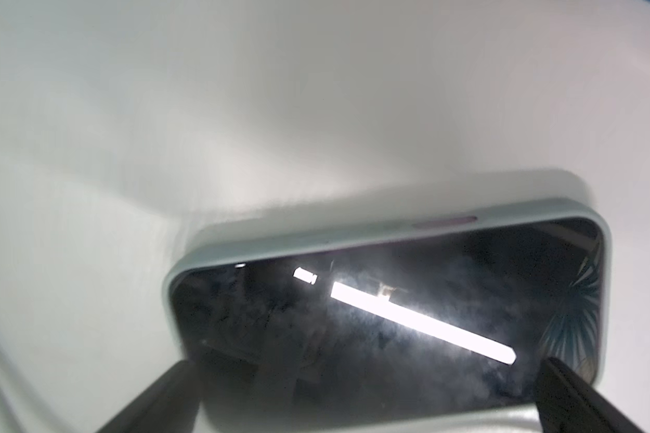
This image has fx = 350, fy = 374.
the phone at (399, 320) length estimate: 0.15 metres.
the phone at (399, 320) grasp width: 0.07 metres.
